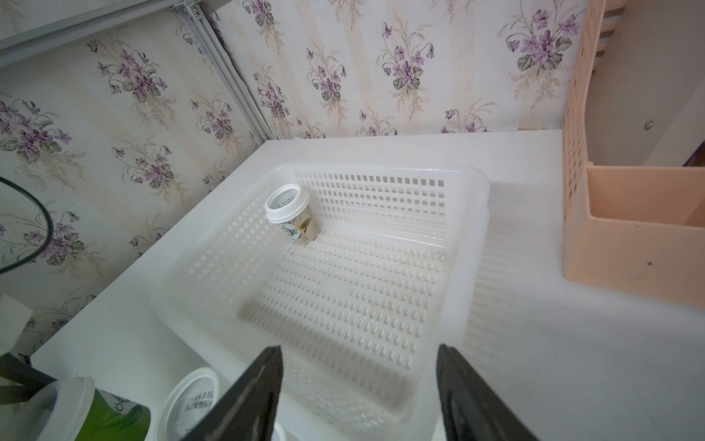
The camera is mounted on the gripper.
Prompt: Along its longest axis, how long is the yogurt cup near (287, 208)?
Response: 0.097 metres

